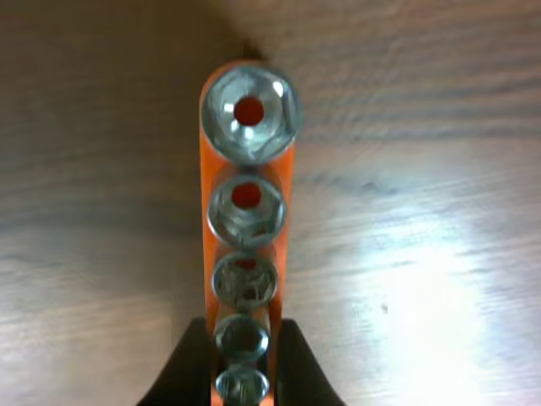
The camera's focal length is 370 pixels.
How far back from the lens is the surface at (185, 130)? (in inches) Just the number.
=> 3.4
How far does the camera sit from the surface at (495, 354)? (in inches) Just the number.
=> 4.6
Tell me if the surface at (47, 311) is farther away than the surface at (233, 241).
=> Yes
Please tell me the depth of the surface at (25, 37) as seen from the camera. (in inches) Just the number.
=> 3.0
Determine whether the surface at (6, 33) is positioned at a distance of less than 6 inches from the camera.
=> Yes
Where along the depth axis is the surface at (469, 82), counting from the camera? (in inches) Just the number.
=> 3.4
